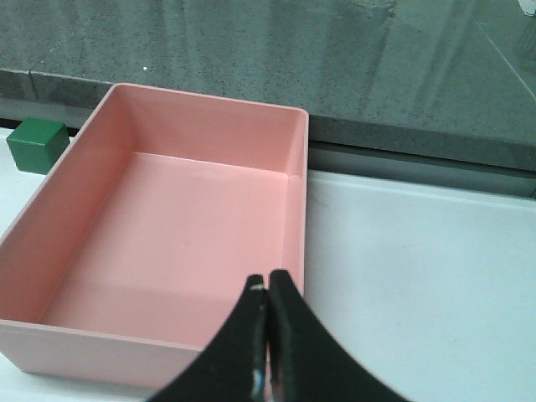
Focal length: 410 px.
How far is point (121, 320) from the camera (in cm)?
38.5
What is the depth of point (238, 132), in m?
0.53
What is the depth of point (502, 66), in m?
0.70
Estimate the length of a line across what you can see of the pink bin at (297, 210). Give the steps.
Real size: about 23.7 cm
Edge pixels: (17, 218), (303, 259)
Size in the image = sqrt((303 - 17)^2 + (259 - 218)^2) = 289 px
